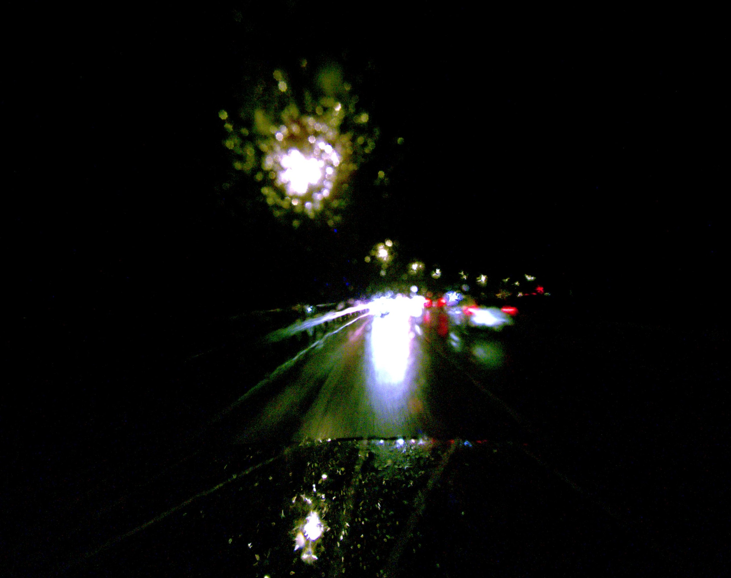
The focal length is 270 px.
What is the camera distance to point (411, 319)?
19.0 m

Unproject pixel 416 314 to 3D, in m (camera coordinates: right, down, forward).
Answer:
(4.24, 2.10, 22.62)

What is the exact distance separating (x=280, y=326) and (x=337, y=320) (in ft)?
12.8

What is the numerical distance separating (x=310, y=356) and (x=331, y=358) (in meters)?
0.61

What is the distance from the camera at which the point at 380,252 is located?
146ft

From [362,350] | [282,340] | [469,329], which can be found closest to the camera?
[282,340]

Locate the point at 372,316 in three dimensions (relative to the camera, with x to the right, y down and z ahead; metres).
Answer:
(0.61, 2.24, 22.38)

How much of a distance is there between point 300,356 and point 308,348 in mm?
1159

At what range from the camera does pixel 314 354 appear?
26.2ft

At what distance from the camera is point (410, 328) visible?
13817 millimetres

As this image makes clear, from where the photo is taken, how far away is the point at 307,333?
10960 millimetres

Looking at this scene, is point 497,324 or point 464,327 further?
point 464,327

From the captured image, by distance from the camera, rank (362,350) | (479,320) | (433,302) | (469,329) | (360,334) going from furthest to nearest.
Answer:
(433,302), (360,334), (469,329), (479,320), (362,350)

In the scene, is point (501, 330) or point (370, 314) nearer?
point (501, 330)

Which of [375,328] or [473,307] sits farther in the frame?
[375,328]

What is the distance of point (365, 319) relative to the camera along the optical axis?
19.6m

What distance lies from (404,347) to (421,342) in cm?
104

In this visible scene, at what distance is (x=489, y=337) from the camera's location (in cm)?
891

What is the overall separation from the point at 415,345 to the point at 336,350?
266cm

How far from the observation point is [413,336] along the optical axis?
11.3 meters

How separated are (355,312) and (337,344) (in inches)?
523

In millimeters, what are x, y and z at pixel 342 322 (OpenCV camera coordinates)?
(-1454, 2103, 17257)

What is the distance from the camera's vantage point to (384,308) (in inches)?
887
